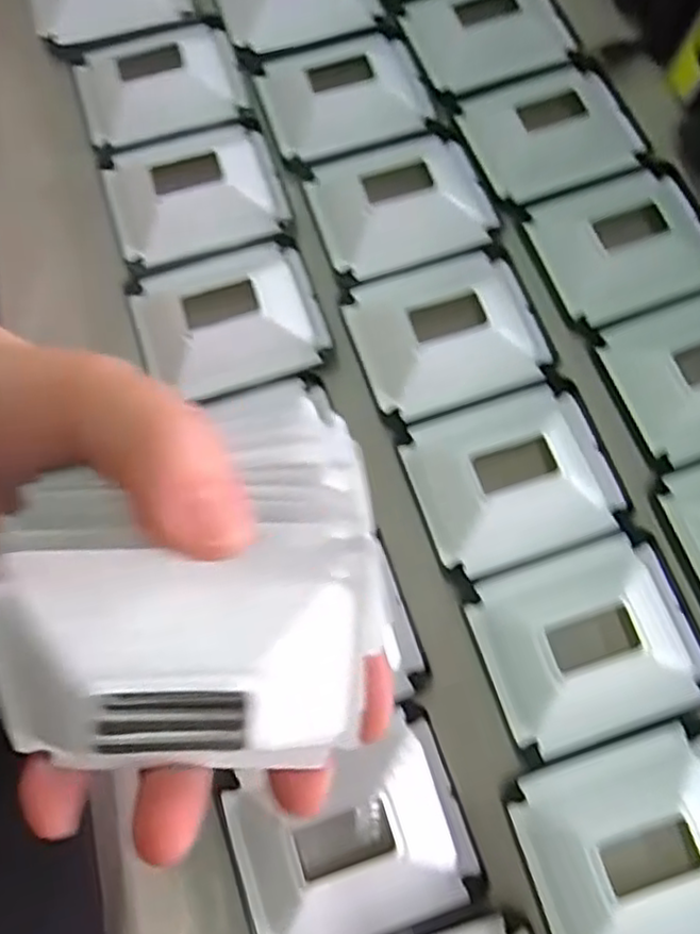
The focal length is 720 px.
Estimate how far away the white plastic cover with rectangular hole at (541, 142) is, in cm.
34.3
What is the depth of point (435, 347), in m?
0.299
